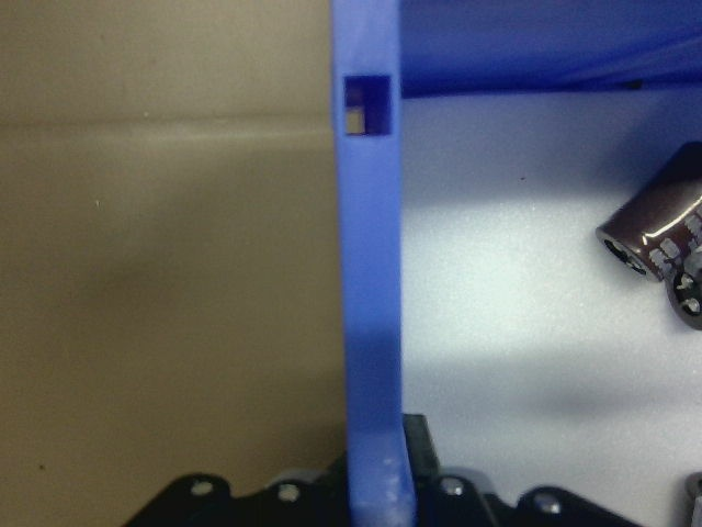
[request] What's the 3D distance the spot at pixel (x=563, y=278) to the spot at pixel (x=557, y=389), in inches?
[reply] about 2.1 in
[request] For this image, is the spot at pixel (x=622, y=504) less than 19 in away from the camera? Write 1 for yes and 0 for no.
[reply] 1
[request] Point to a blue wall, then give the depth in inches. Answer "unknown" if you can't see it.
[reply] (x=371, y=276), 3.7 in
